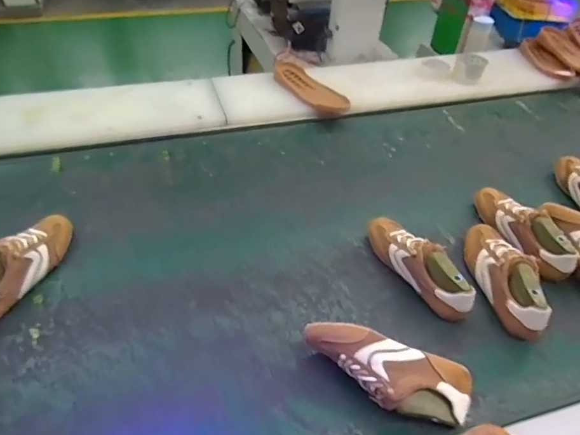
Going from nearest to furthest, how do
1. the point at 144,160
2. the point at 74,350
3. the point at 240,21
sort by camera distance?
the point at 74,350 < the point at 144,160 < the point at 240,21

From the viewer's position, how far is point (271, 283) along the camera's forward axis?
0.824 metres

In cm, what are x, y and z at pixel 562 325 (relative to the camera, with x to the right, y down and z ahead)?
(47.5, 18.8, 79.6)

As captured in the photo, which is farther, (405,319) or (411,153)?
(411,153)

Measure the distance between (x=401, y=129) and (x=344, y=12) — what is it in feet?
1.458

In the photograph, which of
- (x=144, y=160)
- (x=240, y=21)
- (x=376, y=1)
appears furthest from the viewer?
(x=240, y=21)

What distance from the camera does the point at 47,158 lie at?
40.82 inches

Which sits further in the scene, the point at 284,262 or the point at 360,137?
the point at 360,137

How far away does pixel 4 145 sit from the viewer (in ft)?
3.464

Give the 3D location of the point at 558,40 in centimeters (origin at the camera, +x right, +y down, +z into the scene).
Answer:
(92.6, -61.5, 155.0)

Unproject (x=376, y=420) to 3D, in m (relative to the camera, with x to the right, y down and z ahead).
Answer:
(0.124, 0.292, 0.652)

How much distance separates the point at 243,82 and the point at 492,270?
847 mm

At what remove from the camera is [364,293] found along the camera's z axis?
2.751ft

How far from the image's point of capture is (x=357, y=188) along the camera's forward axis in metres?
1.052

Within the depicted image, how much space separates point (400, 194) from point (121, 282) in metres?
0.650

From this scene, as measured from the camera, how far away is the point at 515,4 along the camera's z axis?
6.212 ft

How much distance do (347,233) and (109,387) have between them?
20.98 inches

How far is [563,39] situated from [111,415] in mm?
1770

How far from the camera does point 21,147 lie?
1.065 meters

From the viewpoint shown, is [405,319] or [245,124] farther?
[245,124]

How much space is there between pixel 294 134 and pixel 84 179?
533mm

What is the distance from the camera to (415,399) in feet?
2.085

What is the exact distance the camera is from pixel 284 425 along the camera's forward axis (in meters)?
0.626
